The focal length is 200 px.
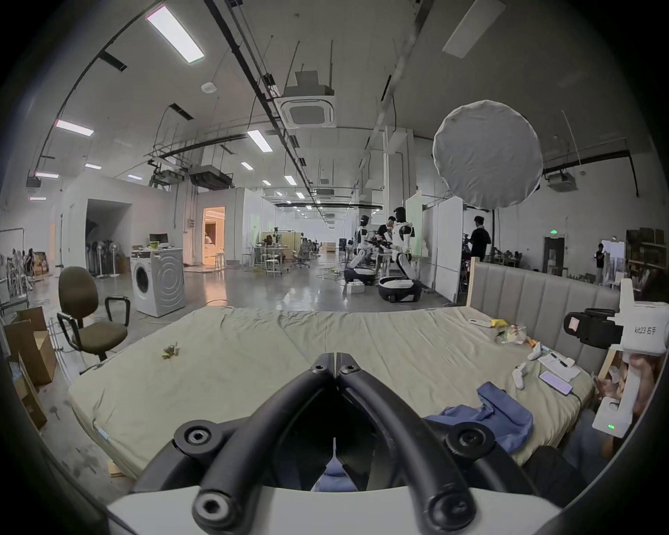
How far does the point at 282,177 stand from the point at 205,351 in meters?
8.348

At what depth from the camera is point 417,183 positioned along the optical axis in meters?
6.268

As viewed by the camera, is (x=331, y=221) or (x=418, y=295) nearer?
(x=418, y=295)

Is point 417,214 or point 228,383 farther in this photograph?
point 417,214

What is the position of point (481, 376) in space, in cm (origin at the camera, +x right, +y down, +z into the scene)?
(53.5, 39.3, 52.3)

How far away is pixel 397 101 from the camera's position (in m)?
4.131

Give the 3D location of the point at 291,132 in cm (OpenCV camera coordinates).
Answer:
(-164.2, -518.0, 632.7)

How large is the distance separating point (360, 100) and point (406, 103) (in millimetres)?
1340

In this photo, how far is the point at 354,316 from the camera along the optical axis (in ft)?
3.971

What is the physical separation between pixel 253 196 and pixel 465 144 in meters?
7.763

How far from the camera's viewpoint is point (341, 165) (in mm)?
8025

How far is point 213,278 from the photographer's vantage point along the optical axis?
4.777 meters

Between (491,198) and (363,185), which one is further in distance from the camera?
(363,185)

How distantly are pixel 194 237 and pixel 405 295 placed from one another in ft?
25.200

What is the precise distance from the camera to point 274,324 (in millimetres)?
1012

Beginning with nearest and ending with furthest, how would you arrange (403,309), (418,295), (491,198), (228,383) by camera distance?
(228,383) < (491,198) < (403,309) < (418,295)

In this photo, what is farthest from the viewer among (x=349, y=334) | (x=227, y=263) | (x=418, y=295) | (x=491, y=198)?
(x=227, y=263)

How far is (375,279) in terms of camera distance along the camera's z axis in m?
4.351

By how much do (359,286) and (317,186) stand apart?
614.9cm

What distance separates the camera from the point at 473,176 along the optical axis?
1.122 m

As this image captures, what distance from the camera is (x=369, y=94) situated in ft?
13.413

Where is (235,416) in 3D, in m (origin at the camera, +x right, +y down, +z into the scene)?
(-0.258, 0.385, 0.381)

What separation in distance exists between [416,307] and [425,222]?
2.350 metres
